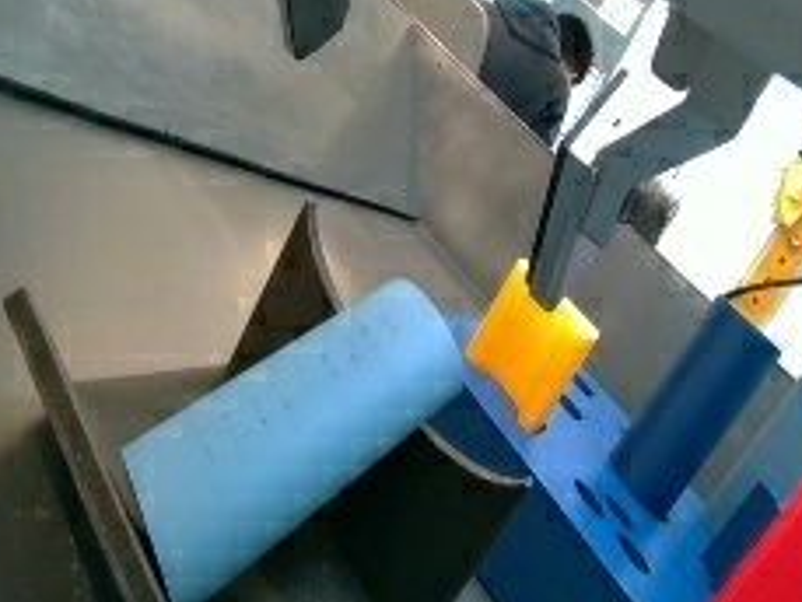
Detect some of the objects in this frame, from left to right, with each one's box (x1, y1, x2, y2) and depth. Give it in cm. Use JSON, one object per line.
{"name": "yellow plastic block", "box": [466, 259, 599, 434], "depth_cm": 29.7}
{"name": "dark blue cylinder", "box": [609, 298, 781, 518], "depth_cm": 30.2}
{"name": "dark blue cylinder", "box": [700, 483, 781, 592], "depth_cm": 30.1}

